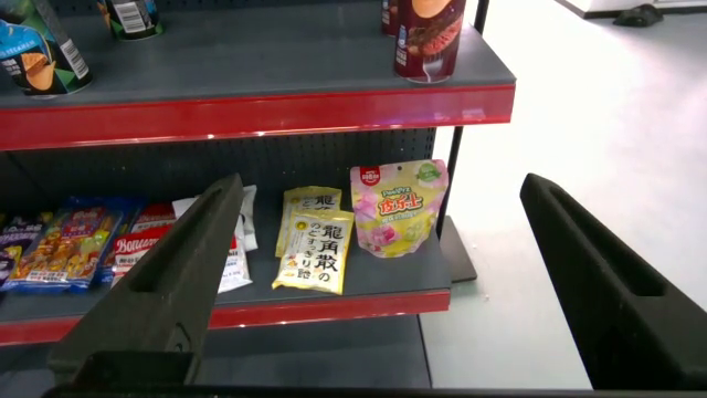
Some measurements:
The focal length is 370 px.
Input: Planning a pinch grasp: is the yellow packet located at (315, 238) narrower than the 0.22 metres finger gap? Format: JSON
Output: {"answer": true}
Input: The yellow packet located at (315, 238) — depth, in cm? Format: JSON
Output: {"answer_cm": 76.5}
